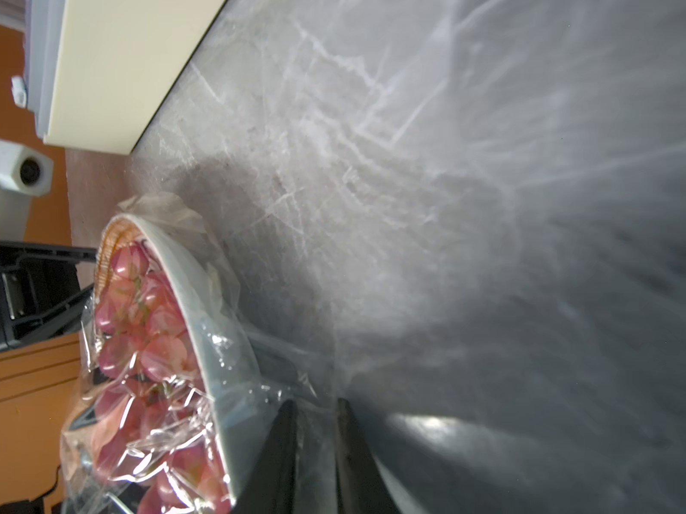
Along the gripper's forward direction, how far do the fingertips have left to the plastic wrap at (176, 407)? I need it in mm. 14 millimetres
